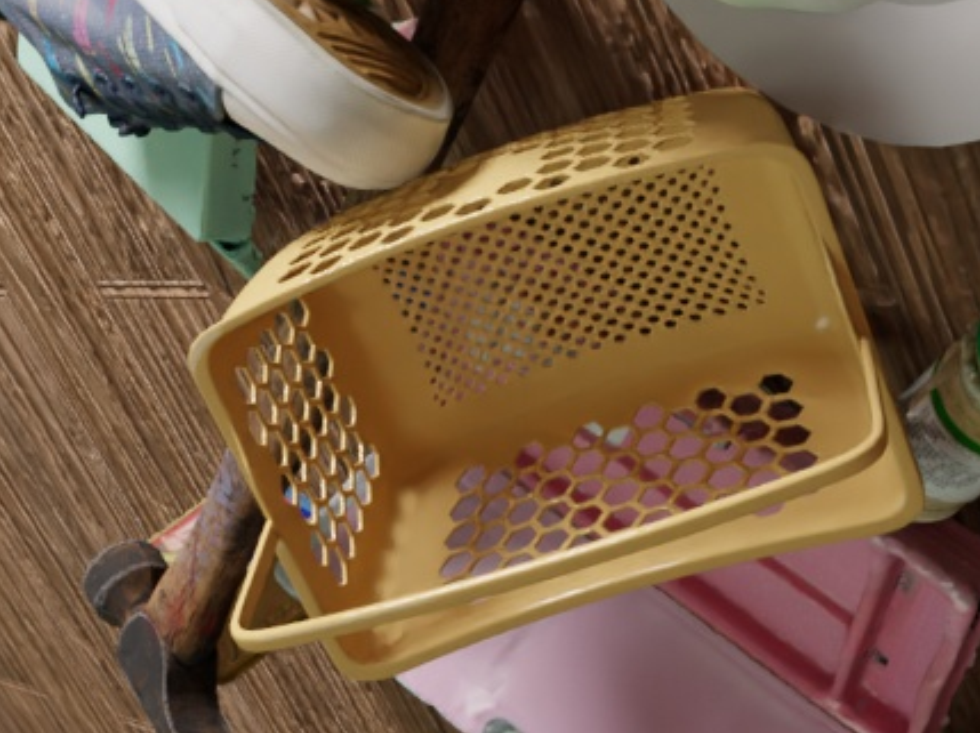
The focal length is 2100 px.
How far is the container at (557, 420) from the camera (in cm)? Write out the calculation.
Opposite edges: (227, 628), (905, 428)
True size ≈ 20.2 cm
Size in pixels = √((905 − 227)² + (628 − 428)²) = 707 px
Depth = focal length × true size ÷ size in pixels = 2100 × 20.2 ÷ 707 = 60.0 cm
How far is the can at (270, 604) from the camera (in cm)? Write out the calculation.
Opposite edges: (194, 504), (272, 654)
True size ≈ 7.9 cm
Size in pixels = √((272 − 194)² + (654 − 504)²) = 169 px
Depth = focal length × true size ÷ size in pixels = 2100 × 7.9 ÷ 169 = 98.2 cm
